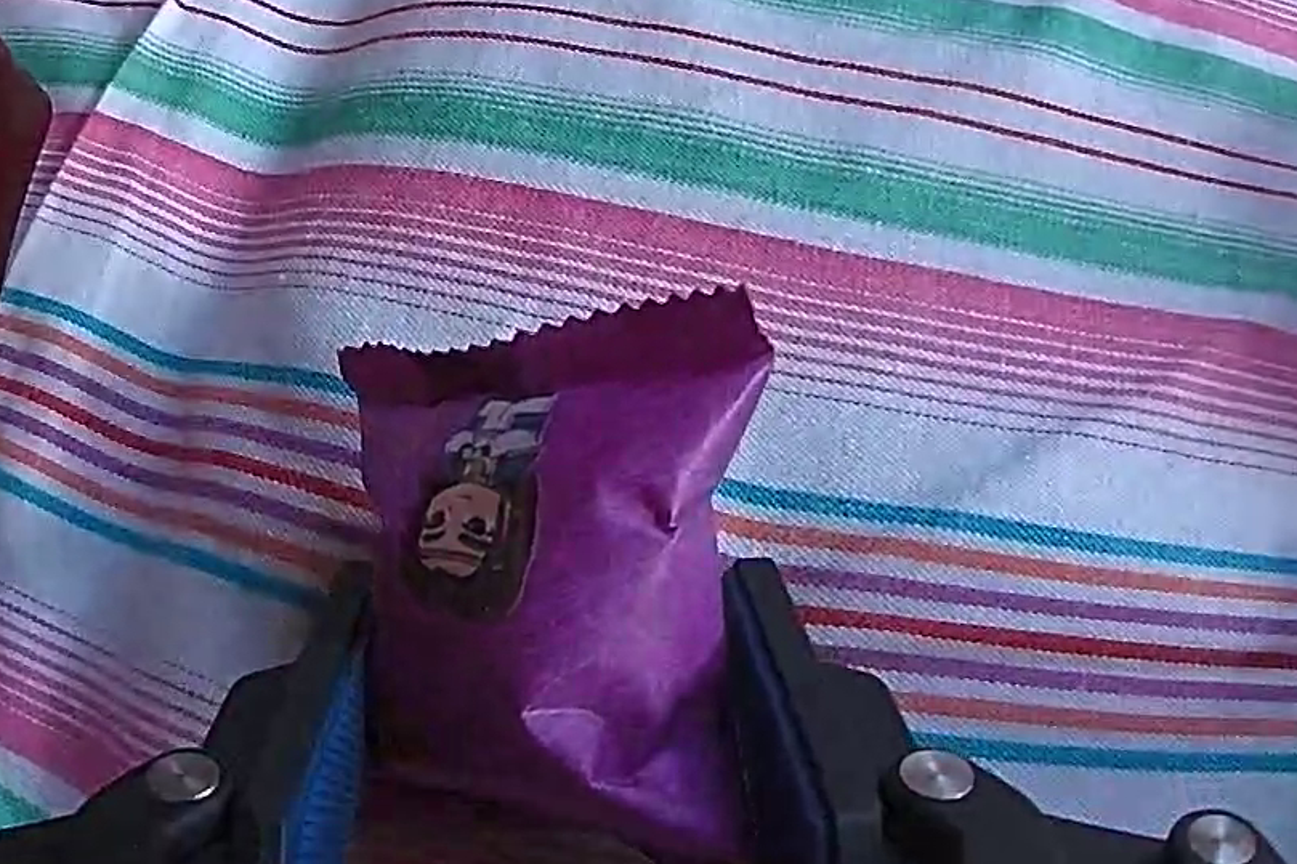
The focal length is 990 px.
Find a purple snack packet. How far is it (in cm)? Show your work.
Pixel: (544, 470)
Edge pixels: (372, 633), (720, 602)
Apparent size = √((720 − 372)² + (633 − 602)²) = 349 px
Real size ≈ 3.5 cm
Distance from the camera = focal length × real size / apparent size = 990 × 3.5 / 349 = 9.9 cm
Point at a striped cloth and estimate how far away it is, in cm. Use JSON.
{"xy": [1060, 58], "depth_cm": 15.8}
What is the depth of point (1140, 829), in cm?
10.0
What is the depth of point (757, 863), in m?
0.080
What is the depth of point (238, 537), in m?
0.132
